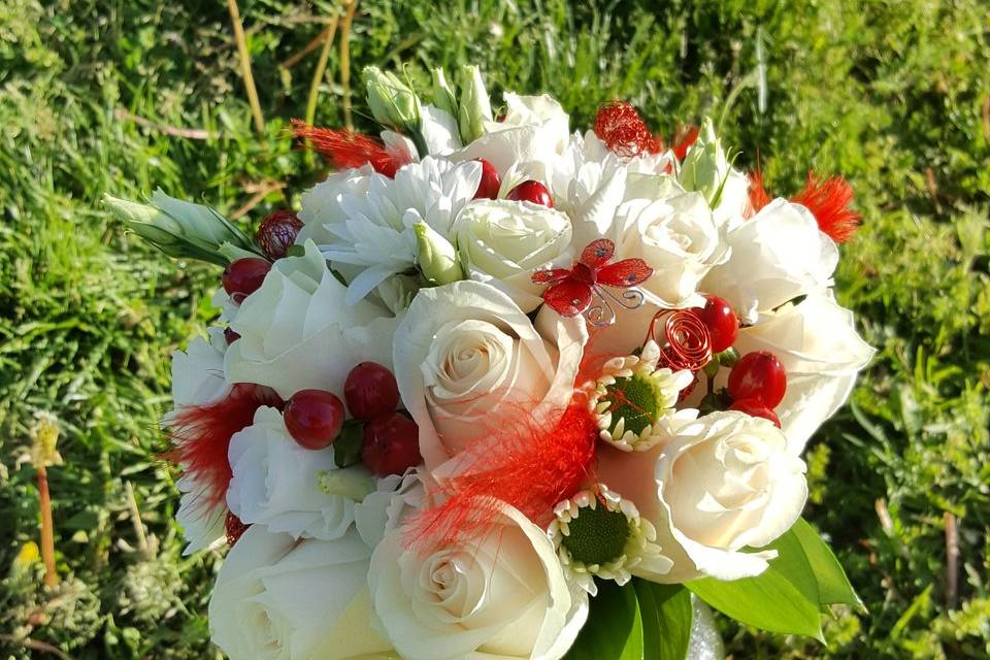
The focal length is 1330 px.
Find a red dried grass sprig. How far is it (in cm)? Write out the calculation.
Location: (512, 474)
Opposite edges: (408, 540), (594, 421)
Span in the image = sqrt((594 - 408)^2 + (540 - 421)^2) = 221 px
Actual span ≈ 5.8 cm
Distance from the camera = focal length * actual span / span in the image = 1330 * 5.8 / 221 = 34.9 cm
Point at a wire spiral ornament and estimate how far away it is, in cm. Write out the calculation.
Location: (682, 339)
Opposite edges: (660, 311), (701, 367)
Span in the image = sqrt((701 - 660)^2 + (367 - 311)^2) = 69 px
Actual span ≈ 1.9 cm
Distance from the camera = focal length * actual span / span in the image = 1330 * 1.9 / 69 = 36.6 cm
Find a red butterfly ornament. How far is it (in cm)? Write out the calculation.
Location: (594, 284)
Opposite edges: (543, 292), (652, 273)
Span in the image = sqrt((652 - 543)^2 + (292 - 273)^2) = 111 px
Actual span ≈ 3.0 cm
Distance from the camera = focal length * actual span / span in the image = 1330 * 3.0 / 111 = 35.9 cm
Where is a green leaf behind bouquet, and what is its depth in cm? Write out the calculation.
Location: (784, 587)
Opposite edges: (712, 605), (844, 572)
Span in the image = sqrt((844 - 712)^2 + (605 - 572)^2) = 136 px
Actual span ≈ 4.1 cm
Distance from the camera = focal length * actual span / span in the image = 1330 * 4.1 / 136 = 40.1 cm
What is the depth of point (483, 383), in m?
0.346
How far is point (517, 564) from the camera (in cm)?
35.3
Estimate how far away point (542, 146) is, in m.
0.415
